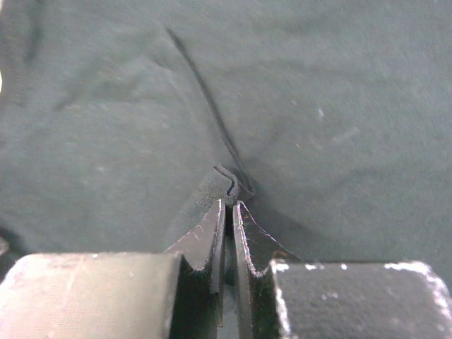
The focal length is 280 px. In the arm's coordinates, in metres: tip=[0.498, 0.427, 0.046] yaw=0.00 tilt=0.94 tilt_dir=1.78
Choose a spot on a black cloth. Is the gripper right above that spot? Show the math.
Black cloth: at (328, 93)
Spot straight below the gripper: (229, 207)
Gap right in the image ≈ 0.053 m
Gap up in the image ≈ 0.062 m
Image right, in the arm's axes = (cos(yaw), sin(yaw)) = (cos(0.00), sin(0.00)) = (1.000, 0.000)
Image up, in the arm's axes = (-sin(yaw), cos(yaw)) = (0.000, 1.000)
Move = gap right × image right + gap up × image up = 0.053 × (1.000, 0.000) + 0.062 × (0.000, 1.000) = (0.053, 0.062) m
New position = tip + move = (0.498, 0.427) + (0.053, 0.062) = (0.551, 0.489) m
Distance to move = √(0.053² + 0.062²) = 0.082 m
Lined up (within 0.02 m)? 0.082 ≥ 0.02, so no
